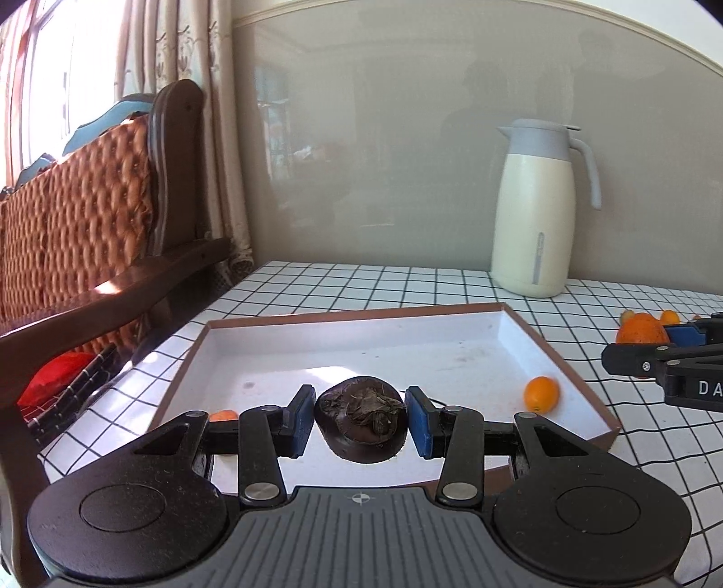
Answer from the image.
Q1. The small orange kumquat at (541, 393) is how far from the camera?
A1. That's 0.249 m.

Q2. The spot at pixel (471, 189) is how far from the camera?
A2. That's 0.556 m.

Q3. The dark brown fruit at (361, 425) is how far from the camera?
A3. That's 0.125 m.

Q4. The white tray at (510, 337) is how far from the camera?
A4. That's 0.341 m.

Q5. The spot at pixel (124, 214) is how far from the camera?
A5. That's 0.491 m.

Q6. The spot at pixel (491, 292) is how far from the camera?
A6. That's 0.495 m.

